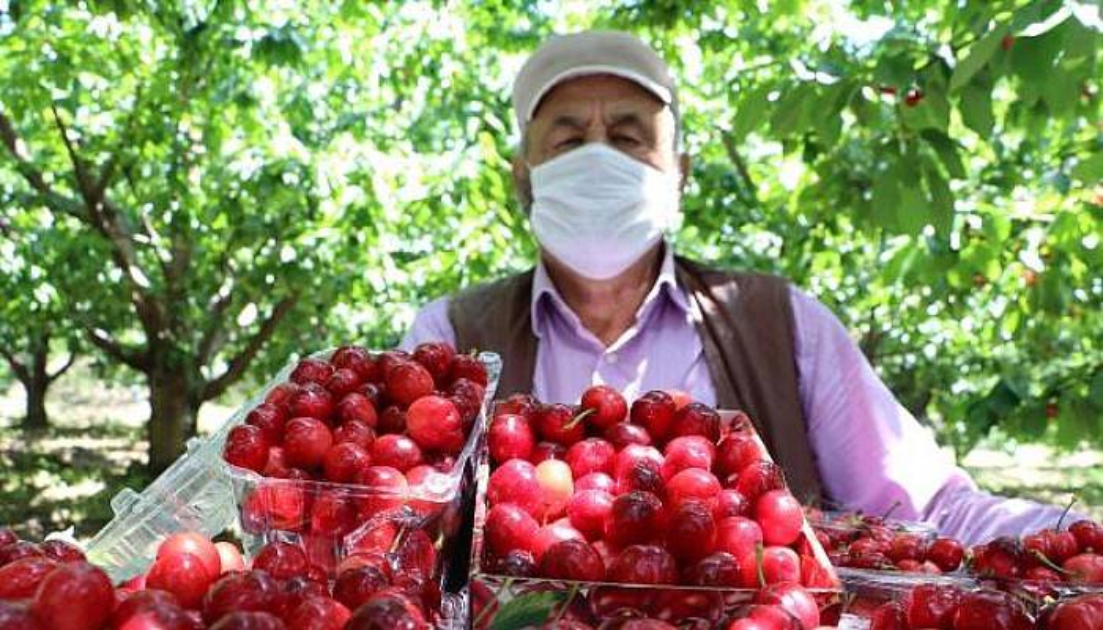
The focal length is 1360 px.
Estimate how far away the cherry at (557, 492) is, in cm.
65.2
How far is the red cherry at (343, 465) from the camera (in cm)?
63.0
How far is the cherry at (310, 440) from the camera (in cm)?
64.6
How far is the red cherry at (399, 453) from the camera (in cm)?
64.3
